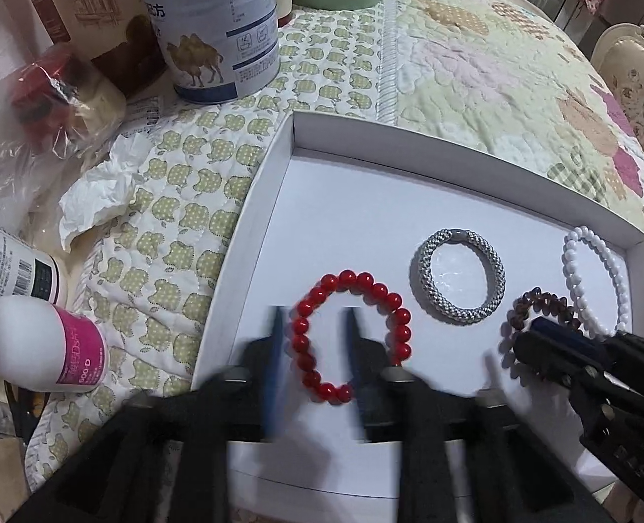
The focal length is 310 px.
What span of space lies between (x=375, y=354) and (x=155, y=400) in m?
0.068

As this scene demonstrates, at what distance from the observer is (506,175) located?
17.4 cm

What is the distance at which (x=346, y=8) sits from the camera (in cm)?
27.3

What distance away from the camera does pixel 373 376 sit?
0.266 feet

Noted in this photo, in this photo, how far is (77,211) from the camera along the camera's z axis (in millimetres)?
146

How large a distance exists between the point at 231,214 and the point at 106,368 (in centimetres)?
12.4

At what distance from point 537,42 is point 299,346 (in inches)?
22.54

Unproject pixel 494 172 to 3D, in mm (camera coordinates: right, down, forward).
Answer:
(116, -58, 176)

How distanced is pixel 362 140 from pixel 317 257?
78 mm

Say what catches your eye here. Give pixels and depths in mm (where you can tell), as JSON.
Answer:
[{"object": "shallow white box", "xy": [465, 153], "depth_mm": 170}, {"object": "white bead bracelet", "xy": [589, 278]}, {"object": "silver woven bracelet", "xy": [457, 275]}, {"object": "red bead bracelet", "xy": [351, 332]}, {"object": "blue-lidded camel tin", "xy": [216, 9], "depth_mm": 136}, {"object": "brown bead bracelet", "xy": [539, 307]}]

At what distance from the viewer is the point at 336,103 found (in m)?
0.214

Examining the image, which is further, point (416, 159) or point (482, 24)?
point (482, 24)

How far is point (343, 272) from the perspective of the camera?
0.163 m

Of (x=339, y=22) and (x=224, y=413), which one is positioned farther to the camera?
(x=339, y=22)

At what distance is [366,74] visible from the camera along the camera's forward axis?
22.9 cm

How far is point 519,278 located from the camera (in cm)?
17.3

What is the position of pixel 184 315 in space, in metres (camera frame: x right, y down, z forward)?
(-0.076, 0.031, 0.158)

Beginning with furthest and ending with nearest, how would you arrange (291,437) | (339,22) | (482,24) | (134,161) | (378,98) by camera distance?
(482,24) > (339,22) > (378,98) > (134,161) > (291,437)
